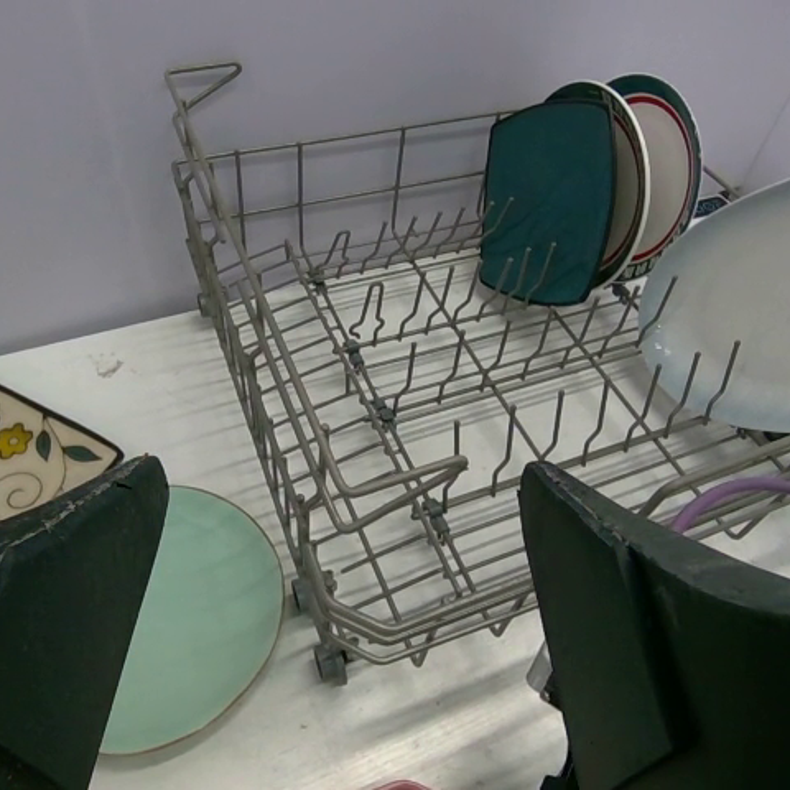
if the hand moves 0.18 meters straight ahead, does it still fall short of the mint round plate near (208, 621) No.
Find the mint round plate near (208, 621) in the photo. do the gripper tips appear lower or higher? Higher.
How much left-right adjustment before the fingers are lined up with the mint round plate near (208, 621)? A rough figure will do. 11 centimeters left.
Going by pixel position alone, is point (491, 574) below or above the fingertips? Below.
